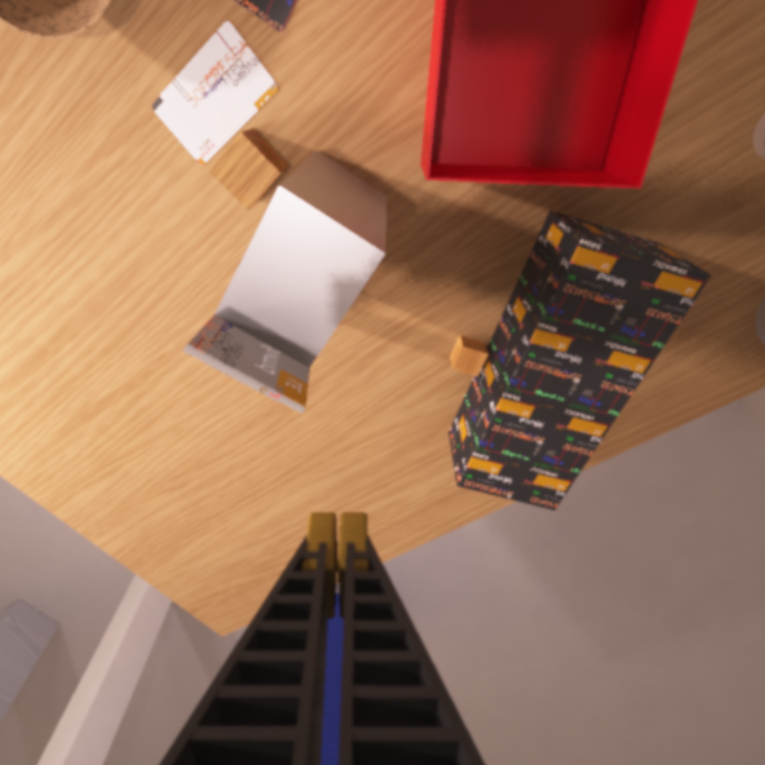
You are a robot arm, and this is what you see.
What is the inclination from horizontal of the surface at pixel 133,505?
0 deg
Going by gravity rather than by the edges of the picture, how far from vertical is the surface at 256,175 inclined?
90 deg
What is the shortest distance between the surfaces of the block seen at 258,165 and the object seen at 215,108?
0.6cm
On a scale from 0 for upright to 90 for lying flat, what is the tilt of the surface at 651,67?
0 deg
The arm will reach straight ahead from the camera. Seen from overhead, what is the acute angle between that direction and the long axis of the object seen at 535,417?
15 deg
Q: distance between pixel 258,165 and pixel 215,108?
6.4cm
